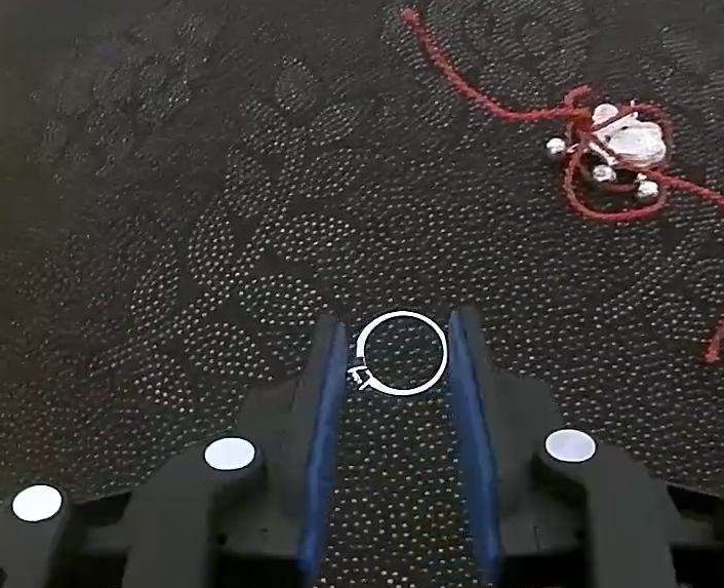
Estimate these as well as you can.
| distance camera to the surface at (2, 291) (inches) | 8.3 |
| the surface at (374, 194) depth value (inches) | 8.5 |
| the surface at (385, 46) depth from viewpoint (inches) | 9.6 |
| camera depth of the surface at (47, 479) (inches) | 7.1 |
